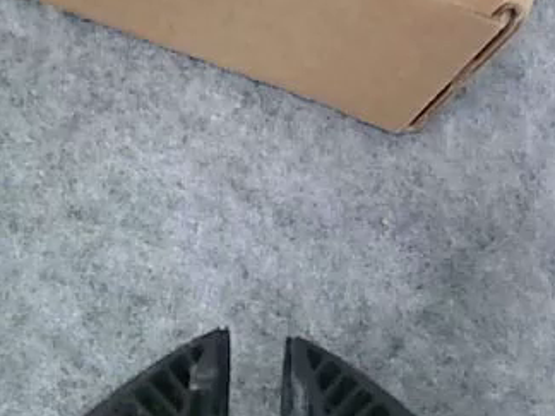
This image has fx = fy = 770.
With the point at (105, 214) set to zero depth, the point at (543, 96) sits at 3.3 centimetres.
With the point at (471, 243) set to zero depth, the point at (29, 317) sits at -2.5 centimetres.
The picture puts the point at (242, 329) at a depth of 16.7 centimetres.
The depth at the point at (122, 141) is 17.5 centimetres.
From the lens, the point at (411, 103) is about 17.4 centimetres away.
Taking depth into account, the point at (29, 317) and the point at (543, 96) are 13.8 centimetres apart.
